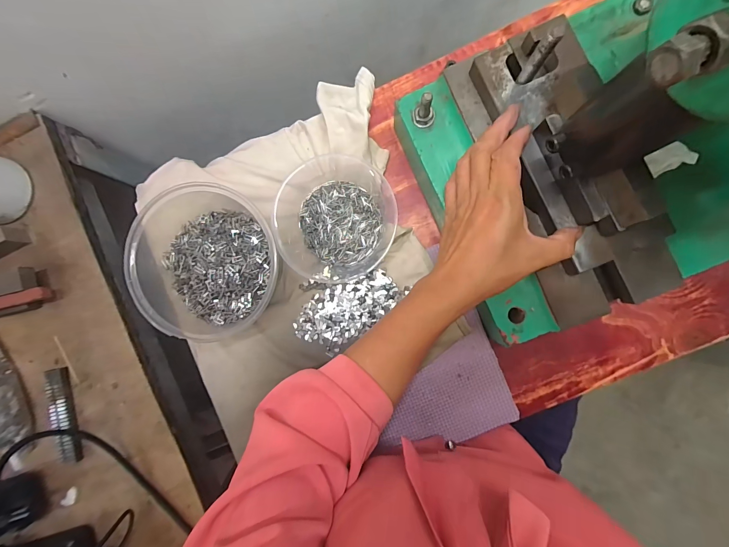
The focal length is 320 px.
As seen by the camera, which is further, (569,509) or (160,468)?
(160,468)

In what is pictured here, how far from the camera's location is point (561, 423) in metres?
0.468

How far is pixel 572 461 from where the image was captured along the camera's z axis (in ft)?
3.314

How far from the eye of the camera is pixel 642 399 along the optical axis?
1008mm

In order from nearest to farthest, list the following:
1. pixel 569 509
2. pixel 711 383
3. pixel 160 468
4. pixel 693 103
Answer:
1. pixel 693 103
2. pixel 569 509
3. pixel 160 468
4. pixel 711 383

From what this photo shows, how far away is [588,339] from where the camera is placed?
1.097 ft

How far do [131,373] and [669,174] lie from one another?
53.7cm

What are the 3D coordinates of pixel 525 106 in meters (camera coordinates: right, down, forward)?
(0.133, -0.138, 0.261)

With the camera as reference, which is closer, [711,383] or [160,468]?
[160,468]

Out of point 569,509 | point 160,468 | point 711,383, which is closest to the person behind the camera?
point 569,509

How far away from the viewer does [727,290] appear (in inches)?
12.89

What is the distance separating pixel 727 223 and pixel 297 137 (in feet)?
1.363

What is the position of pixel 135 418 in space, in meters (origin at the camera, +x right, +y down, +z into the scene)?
(-0.233, 0.147, 0.321)

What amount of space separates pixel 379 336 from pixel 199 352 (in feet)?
0.752

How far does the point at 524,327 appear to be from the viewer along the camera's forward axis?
28.9 centimetres

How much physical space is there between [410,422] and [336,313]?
14.1 centimetres

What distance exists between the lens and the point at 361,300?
0.339 metres

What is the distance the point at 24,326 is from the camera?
0.321 m

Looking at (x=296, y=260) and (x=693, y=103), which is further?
(x=296, y=260)

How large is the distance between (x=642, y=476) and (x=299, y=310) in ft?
4.212

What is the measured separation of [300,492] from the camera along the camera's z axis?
226mm

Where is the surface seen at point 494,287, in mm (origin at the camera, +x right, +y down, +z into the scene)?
(97, 10, 236)

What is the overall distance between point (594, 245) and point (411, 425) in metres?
0.244
